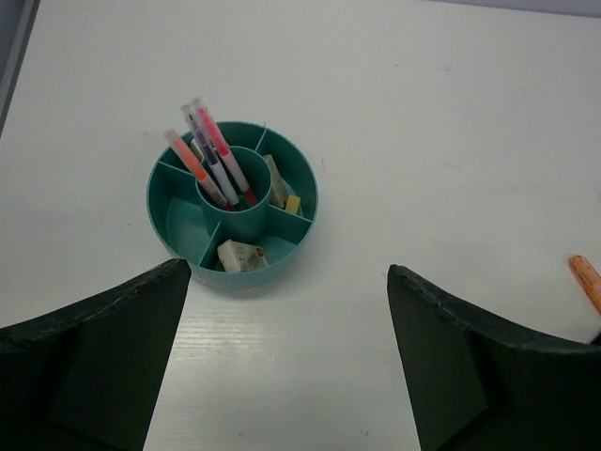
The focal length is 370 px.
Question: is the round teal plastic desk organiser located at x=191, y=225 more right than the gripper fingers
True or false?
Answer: false

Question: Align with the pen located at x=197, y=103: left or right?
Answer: The pen located at x=197, y=103? left.

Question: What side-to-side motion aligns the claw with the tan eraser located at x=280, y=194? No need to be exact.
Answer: 16 millimeters to the left, more or less.

